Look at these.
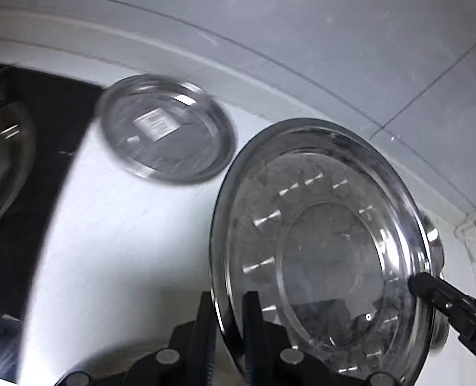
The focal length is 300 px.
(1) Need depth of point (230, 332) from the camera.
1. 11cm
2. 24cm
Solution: 1
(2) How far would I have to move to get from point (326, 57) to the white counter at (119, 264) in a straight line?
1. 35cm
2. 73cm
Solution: 1
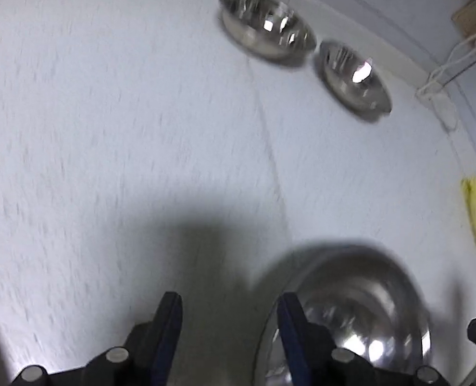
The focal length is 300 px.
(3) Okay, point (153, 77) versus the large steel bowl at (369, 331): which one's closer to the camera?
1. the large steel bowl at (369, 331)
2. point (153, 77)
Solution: 1
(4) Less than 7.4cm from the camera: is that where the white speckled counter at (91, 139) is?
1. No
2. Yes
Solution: 1
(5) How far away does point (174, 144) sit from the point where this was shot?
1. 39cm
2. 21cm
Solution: 2
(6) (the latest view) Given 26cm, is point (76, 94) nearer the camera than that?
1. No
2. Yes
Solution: 2
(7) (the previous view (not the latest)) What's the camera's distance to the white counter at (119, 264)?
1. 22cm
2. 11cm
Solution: 1
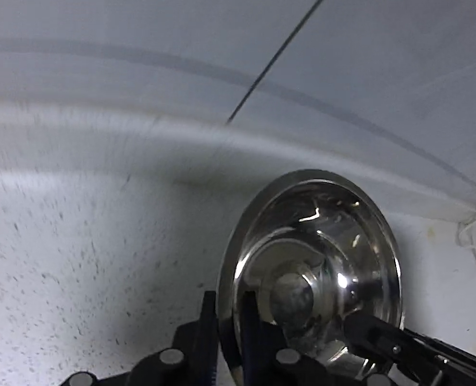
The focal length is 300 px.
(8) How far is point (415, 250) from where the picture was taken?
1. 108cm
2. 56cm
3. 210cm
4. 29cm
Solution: 4
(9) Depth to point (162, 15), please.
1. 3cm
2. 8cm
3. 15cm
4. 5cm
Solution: 2
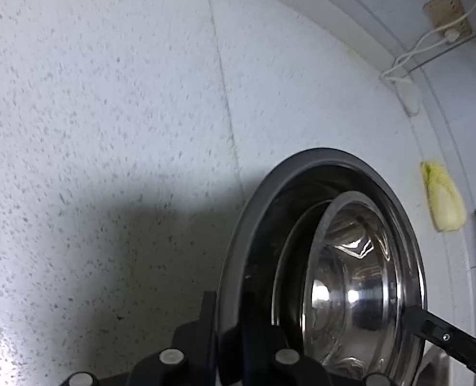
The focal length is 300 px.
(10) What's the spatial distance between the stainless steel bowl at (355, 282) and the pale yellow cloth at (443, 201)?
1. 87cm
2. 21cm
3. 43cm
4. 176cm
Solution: 3
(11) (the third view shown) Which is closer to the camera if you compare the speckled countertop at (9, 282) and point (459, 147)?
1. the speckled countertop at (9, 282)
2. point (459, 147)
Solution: 1
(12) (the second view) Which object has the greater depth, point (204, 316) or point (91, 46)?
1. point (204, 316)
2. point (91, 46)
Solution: 2
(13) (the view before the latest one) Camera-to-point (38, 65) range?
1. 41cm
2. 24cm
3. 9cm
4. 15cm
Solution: 3
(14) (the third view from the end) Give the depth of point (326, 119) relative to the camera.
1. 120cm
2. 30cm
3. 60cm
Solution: 2
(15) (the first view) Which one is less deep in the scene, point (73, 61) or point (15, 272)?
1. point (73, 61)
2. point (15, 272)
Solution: 2
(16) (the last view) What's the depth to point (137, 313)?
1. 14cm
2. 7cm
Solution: 1
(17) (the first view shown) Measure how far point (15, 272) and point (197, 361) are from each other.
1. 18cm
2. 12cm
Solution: 1
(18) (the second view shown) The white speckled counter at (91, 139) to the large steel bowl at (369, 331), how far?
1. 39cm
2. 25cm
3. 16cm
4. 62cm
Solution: 2
